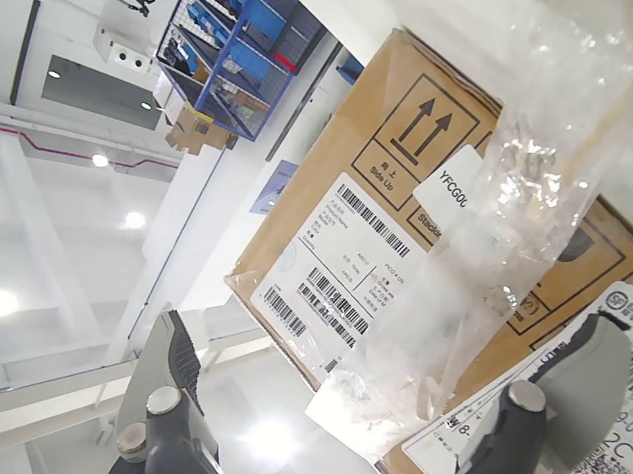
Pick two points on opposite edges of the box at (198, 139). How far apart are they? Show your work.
Real size ~ 33.5 cm
Edge pixels: (190, 153), (210, 122)
Size in pixels = sqrt((210 - 190)**2 + (153 - 122)**2) = 37 px
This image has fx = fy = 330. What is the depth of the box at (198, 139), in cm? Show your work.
Depth = focal length * real size / size in pixels = 330 * 33.5 / 37 = 298.8 cm
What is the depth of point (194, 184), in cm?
356.2
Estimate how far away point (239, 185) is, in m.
3.33
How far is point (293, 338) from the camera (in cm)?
18.4
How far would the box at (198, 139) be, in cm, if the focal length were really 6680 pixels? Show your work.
Depth = focal length * real size / size in pixels = 6680 * 33.5 / 37 = 6048.1 cm
